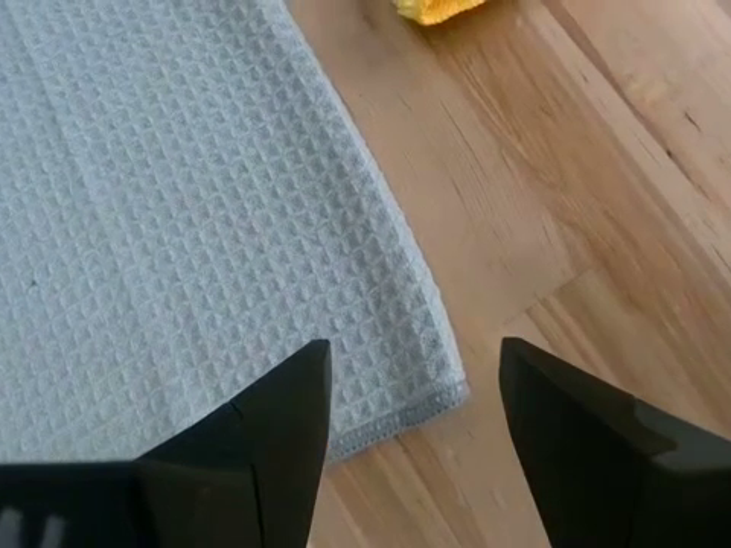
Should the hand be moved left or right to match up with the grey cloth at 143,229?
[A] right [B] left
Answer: [B]
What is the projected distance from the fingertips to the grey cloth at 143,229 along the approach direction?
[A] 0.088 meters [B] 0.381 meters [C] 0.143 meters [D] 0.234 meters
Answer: [A]
